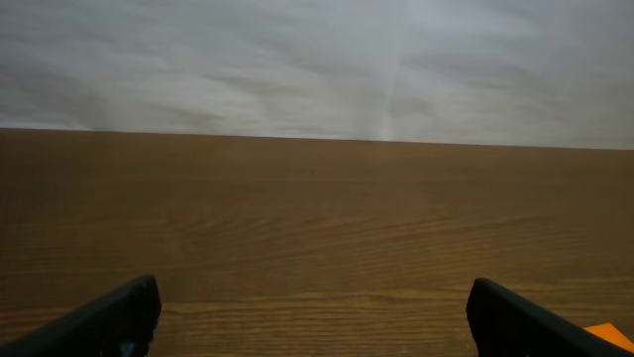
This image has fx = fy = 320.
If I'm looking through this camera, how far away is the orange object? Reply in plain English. It's roughly 30.4 cm from the lens.
